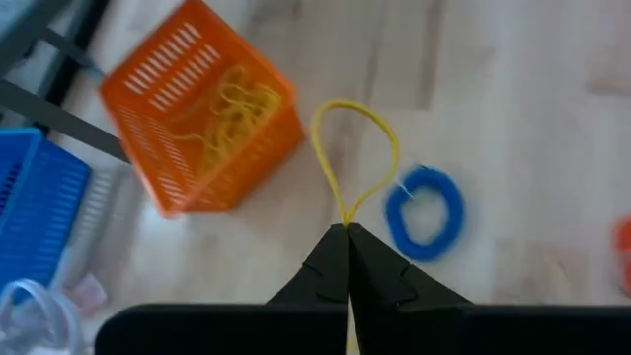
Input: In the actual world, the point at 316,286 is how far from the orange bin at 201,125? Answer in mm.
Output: 248 millimeters.
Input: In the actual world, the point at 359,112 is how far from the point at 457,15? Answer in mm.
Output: 103 millimeters.
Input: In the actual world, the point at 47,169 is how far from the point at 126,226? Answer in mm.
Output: 84 millimeters.
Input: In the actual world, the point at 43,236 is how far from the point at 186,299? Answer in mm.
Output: 151 millimeters.
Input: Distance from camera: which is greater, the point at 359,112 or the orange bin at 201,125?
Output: The orange bin at 201,125.
